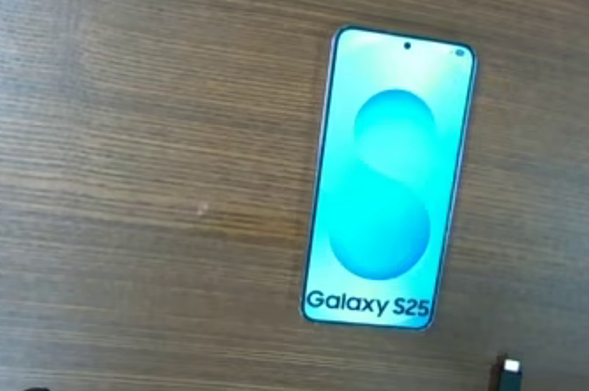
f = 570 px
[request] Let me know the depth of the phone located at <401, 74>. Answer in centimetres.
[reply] 27.3 cm
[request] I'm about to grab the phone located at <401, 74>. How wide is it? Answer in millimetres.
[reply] 70 mm
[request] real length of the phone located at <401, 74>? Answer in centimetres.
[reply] 14.4 cm
